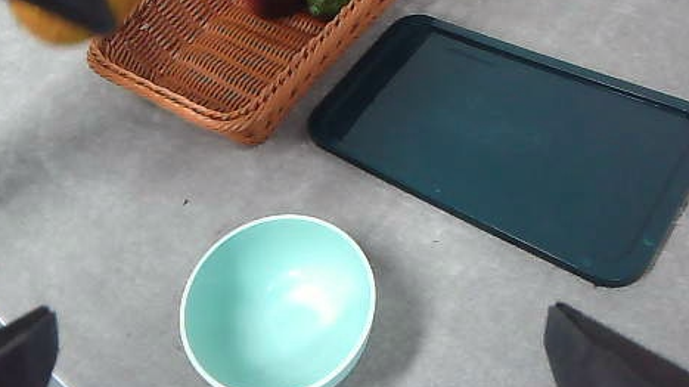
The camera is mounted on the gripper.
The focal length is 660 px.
- Moving the bowl at <276, 309> horizontally to reach the dark tray at <512, 146>: right or left?
= right
- To bring the bowl at <276, 309> over to the dark tray at <512, 146>, does the robot need to move it down or up in the image?
= up
